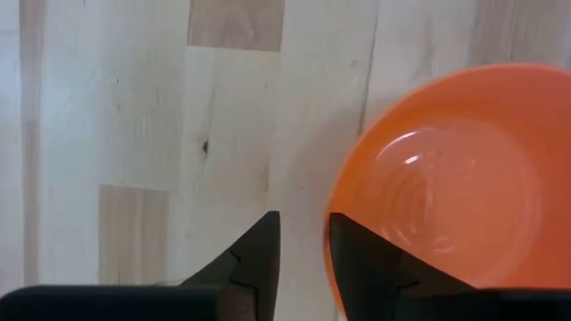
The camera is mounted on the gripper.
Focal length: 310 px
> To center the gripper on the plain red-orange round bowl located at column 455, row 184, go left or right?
right
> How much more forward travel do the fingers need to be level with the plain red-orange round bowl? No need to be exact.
3 cm
